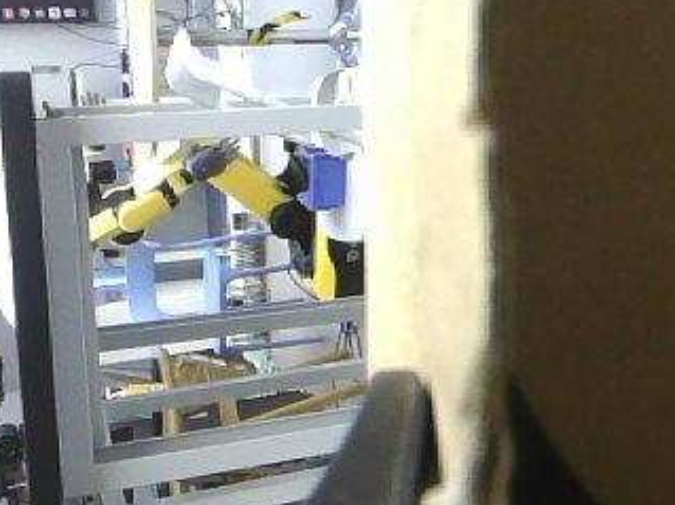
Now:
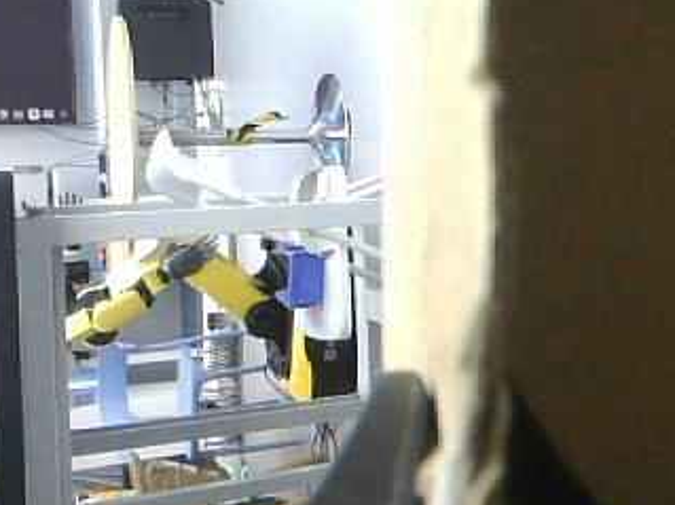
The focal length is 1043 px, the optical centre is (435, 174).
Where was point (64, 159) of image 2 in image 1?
[86, 59]
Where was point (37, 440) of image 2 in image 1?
[64, 336]
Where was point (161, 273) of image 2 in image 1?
[185, 174]
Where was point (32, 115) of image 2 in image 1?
[53, 13]
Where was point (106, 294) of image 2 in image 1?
[131, 194]
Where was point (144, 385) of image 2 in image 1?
[172, 282]
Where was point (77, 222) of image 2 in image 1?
[99, 123]
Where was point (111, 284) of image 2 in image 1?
[135, 184]
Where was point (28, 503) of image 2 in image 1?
[58, 398]
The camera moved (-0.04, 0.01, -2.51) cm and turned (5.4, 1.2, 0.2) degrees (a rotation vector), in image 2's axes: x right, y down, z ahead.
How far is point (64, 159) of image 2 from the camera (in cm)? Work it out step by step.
Match in image 1: (86, 59)
Lens distortion: small
With the camera's turn undone = (86, 59) rotated by (-5.4, -1.2, -0.2) degrees = (63, 159)
Parallax in x = 63 - 64 = -1 px, too small to triangulate
Estimated depth ~ 560.1 cm
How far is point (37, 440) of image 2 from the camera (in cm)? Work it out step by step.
Match in image 1: (64, 336)
Lens distortion: small
With the camera's turn undone = (64, 336) rotated by (-5.4, -1.2, -0.2) degrees = (32, 442)
Parallax in x = 32 - 37 = -5 px, too small to triangulate
Estimated depth ~ 190.2 cm
